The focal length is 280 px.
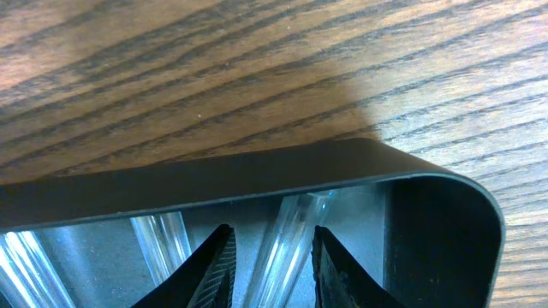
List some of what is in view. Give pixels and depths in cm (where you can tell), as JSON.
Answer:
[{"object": "clear test tube", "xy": [289, 235]}, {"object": "tray", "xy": [256, 174], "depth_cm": 7.1}]

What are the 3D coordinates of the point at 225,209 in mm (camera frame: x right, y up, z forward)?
(-19, -20, 109)

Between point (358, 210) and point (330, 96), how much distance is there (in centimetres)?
4.5

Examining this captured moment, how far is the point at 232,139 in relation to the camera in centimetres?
9.9

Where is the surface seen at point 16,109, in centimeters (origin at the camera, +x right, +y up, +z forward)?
(-8.7, 1.6, 9.3)

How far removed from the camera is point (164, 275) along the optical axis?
0.389 ft

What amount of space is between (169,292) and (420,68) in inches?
3.89

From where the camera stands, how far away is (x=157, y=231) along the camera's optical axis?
11.0 centimetres

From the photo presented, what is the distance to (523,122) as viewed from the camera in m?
0.10

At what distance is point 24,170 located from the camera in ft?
0.33

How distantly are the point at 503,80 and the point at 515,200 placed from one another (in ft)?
0.17

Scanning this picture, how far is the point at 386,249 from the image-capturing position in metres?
0.11

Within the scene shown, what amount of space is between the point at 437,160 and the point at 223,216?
0.09m

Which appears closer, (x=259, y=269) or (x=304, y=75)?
(x=304, y=75)

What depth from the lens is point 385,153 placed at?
7.6 centimetres

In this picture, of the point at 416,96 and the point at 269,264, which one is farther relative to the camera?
the point at 269,264

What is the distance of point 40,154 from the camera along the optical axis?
9.9cm
